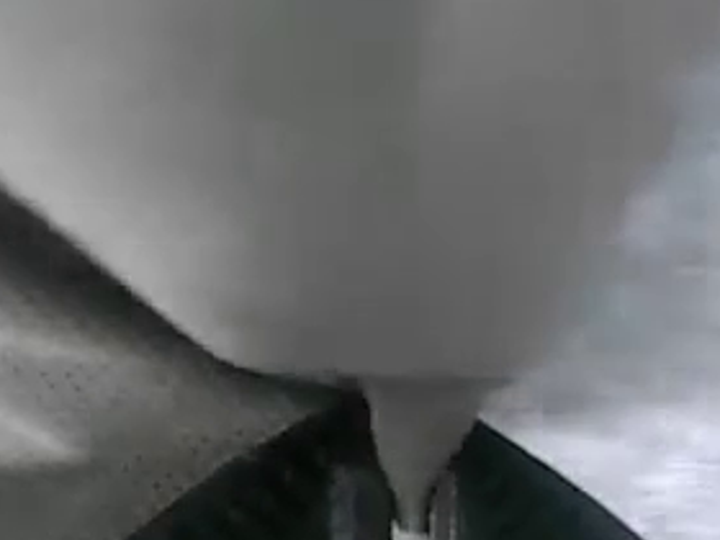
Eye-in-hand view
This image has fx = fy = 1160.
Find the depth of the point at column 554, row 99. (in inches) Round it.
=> 4
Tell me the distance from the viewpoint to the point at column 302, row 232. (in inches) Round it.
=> 5
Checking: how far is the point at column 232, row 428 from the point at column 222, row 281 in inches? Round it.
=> 1
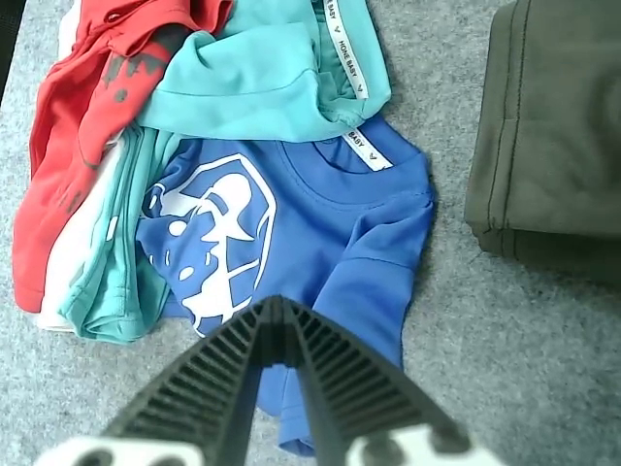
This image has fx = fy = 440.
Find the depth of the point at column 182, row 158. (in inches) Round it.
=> 12
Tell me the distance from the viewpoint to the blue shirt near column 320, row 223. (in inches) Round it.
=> 11
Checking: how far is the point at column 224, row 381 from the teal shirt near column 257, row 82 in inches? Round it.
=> 9
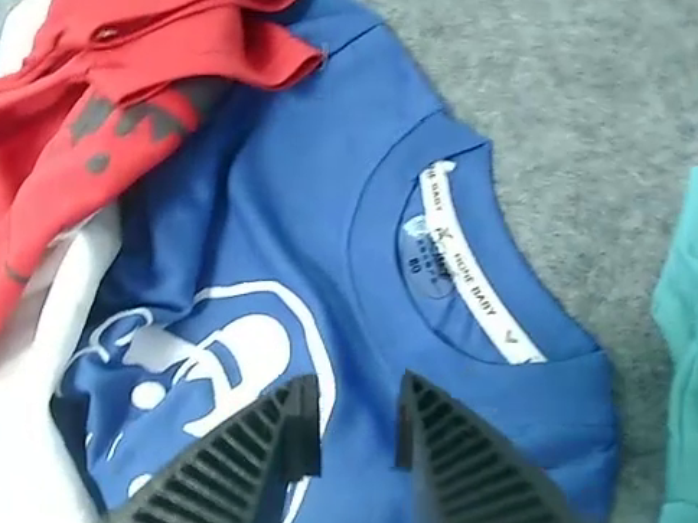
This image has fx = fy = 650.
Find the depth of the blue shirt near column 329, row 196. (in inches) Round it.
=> 11
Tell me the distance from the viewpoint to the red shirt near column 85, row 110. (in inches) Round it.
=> 10
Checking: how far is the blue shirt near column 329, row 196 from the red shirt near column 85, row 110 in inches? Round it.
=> 4
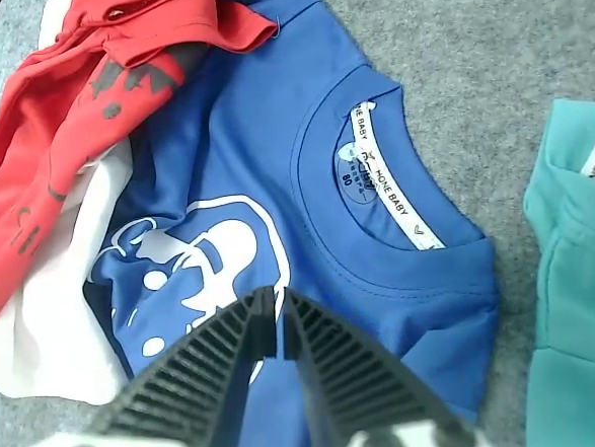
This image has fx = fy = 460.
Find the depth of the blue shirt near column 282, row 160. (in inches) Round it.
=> 10
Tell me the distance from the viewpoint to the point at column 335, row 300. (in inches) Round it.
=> 9
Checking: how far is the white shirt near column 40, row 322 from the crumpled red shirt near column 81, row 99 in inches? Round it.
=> 5
